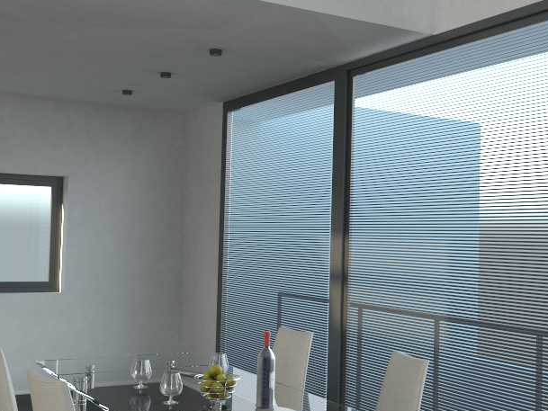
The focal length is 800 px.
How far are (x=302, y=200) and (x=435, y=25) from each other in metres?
1.82

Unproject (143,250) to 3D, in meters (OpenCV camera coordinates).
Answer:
(-1.28, 0.44, 7.91)

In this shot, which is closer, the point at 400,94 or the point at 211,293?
the point at 400,94

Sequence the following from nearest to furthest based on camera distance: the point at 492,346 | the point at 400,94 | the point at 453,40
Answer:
the point at 492,346 < the point at 453,40 < the point at 400,94

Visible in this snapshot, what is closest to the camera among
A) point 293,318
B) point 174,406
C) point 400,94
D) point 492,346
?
point 174,406

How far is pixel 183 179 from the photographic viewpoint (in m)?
8.12

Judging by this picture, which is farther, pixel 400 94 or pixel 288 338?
pixel 400 94

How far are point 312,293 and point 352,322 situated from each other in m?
0.52

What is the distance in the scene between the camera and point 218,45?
17.0ft

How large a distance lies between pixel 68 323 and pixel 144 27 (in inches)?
145

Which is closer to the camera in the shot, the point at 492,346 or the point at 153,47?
the point at 492,346

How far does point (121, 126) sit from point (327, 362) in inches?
136

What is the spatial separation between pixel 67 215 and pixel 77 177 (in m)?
0.37

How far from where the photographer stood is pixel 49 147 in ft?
24.6

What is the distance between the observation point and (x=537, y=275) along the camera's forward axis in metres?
3.91

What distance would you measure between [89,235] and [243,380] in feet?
13.0

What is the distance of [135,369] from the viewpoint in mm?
3814

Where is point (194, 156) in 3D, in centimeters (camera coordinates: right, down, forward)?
(-77, -49, 789)

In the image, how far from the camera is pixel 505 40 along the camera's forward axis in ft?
13.9

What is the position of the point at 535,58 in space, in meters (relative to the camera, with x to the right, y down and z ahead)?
(1.34, -0.75, 4.03)

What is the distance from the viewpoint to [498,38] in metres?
4.24

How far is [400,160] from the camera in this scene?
4.99m

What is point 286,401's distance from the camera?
357 cm
